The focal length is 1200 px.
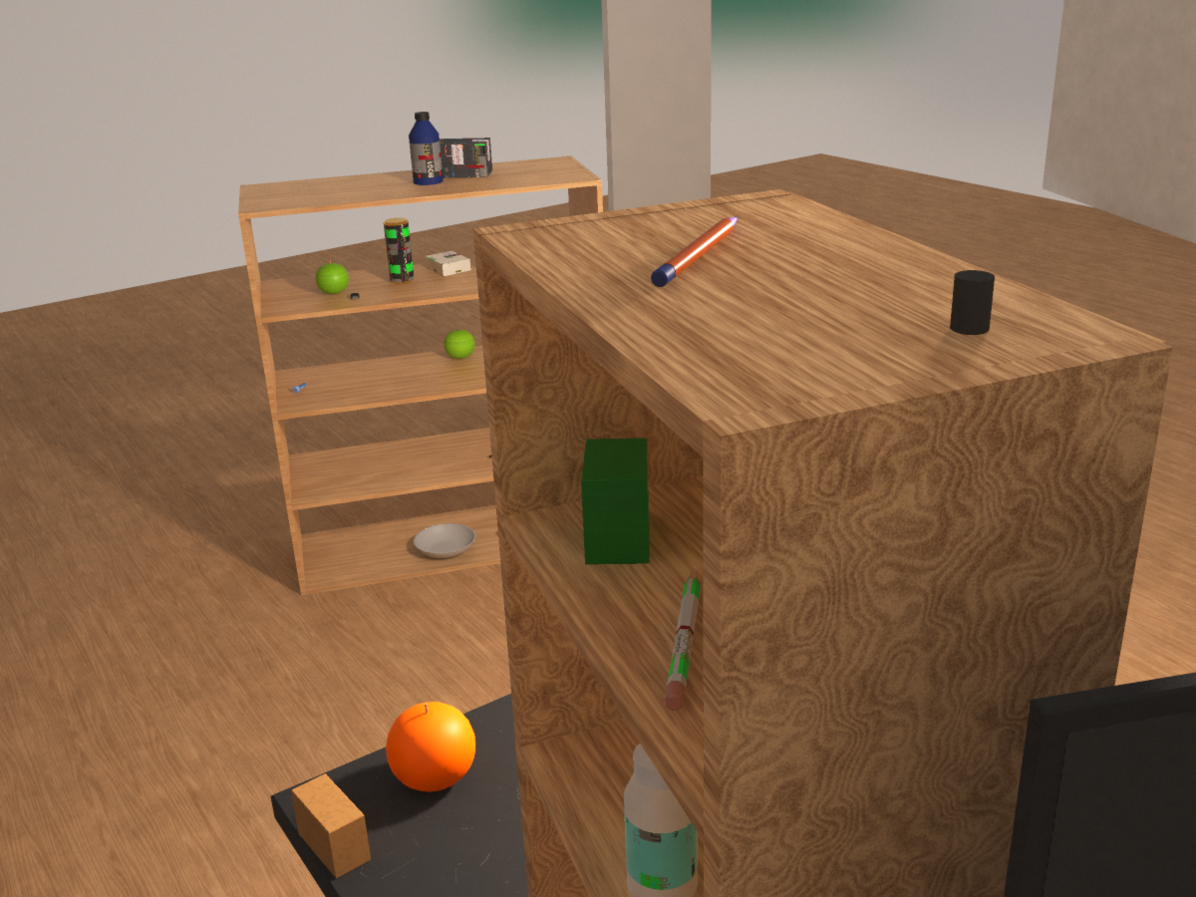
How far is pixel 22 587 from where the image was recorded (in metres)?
2.773

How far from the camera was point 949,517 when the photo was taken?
0.480 m

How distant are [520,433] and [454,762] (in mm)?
441

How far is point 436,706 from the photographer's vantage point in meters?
1.102

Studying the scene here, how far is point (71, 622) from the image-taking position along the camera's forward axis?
262.8 cm

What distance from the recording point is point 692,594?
2.170 ft

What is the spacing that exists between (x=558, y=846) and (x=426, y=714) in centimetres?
23.6

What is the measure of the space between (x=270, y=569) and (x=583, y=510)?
2253 mm

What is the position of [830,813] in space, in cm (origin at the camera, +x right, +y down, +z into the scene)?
(10.1, 15.9, 52.1)

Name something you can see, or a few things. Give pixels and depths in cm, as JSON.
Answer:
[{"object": "pen", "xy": [692, 252], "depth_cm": 61.8}, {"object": "block", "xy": [615, 501], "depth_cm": 69.4}]

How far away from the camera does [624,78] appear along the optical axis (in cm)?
388.3

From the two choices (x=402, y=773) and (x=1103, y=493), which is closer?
(x=1103, y=493)

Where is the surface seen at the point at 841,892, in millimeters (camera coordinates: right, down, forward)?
(110, 201, 544)

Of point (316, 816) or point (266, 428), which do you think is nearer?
point (316, 816)

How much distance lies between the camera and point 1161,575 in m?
2.634

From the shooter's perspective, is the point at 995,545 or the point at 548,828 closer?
the point at 995,545

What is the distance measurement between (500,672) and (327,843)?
1.402 metres

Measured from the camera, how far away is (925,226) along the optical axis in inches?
211.34
